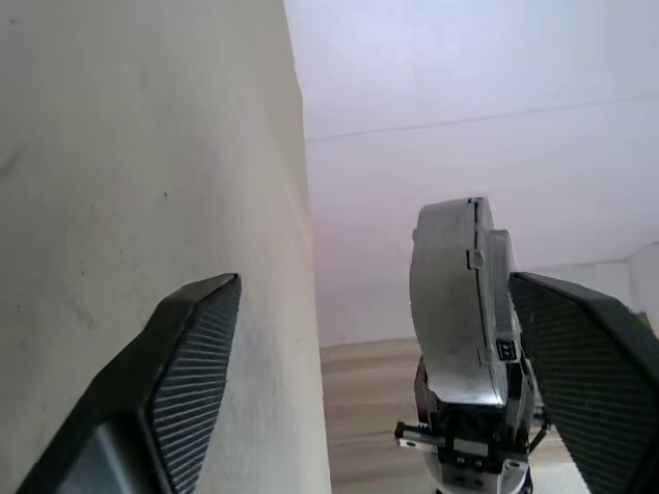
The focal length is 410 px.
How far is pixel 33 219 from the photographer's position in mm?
97

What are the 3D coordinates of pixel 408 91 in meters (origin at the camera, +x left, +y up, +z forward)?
(-0.171, 0.333, 0.873)

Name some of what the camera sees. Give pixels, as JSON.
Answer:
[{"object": "housing", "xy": [461, 308]}]

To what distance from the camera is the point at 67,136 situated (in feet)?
0.372

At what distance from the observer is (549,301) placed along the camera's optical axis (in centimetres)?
8.4

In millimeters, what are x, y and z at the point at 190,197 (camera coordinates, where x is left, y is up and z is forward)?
(69, 24, 204)

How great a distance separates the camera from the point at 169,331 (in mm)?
68

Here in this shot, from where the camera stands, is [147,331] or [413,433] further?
[413,433]

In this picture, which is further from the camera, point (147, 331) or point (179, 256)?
point (179, 256)

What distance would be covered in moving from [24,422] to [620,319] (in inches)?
4.77

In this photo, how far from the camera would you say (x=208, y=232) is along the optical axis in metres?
0.223

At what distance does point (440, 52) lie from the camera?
2.557ft

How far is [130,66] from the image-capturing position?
0.155 metres

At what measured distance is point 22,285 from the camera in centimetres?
9.1

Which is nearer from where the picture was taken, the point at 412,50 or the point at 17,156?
the point at 17,156

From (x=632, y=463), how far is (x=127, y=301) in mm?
135

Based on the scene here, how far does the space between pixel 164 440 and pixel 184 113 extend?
7.20 inches
